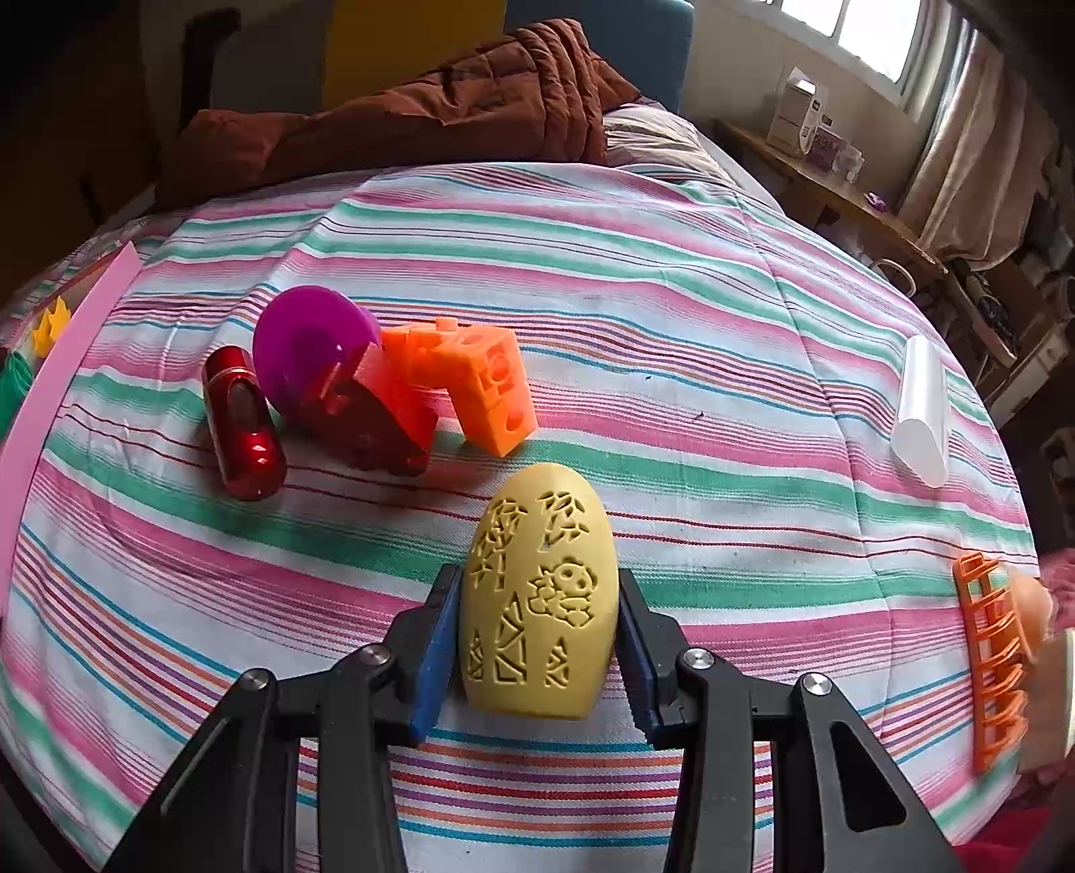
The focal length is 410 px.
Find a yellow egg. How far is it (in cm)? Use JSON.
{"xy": [539, 574], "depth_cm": 9.7}
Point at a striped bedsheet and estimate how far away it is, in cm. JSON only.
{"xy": [714, 362], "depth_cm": 18.6}
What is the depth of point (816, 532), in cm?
14.1
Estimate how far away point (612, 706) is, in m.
0.104
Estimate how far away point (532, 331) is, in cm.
18.0
